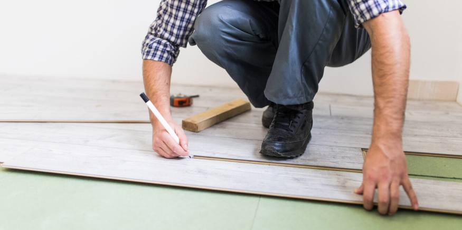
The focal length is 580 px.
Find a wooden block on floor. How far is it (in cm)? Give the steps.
Position in the image: (215, 115)
Endpoints: (182, 127), (249, 102)
Apparent span = √((249 − 182)² + (127 − 102)²) = 72 px
Physical span ≈ 22.4 cm
Depth = focal length × physical span ÷ apparent span = 580 × 22.4 ÷ 72 = 180.4 cm
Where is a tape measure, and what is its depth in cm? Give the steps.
Position in the image: (181, 100)
Endpoints: (170, 101), (198, 96)
Apparent span = √((198 − 170)² + (101 − 96)²) = 28 px
Physical span ≈ 10.2 cm
Depth = focal length × physical span ÷ apparent span = 580 × 10.2 ÷ 28 = 211.3 cm
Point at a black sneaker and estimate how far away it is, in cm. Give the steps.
Position in the image: (289, 131)
Endpoints: (272, 155), (310, 101)
Apparent span = √((310 − 272)² + (155 − 101)²) = 66 px
Physical span ≈ 17.5 cm
Depth = focal length × physical span ÷ apparent span = 580 × 17.5 ÷ 66 = 153.8 cm
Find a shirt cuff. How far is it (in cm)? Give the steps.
Position in the image: (159, 50)
Endpoints: (142, 44), (177, 56)
Apparent span = √((177 − 142)² + (56 − 44)²) = 37 px
Physical span ≈ 9.9 cm
Depth = focal length × physical span ÷ apparent span = 580 × 9.9 ÷ 37 = 155.2 cm
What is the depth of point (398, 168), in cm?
119.2
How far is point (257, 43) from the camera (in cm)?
164.1
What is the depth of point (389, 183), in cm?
119.4
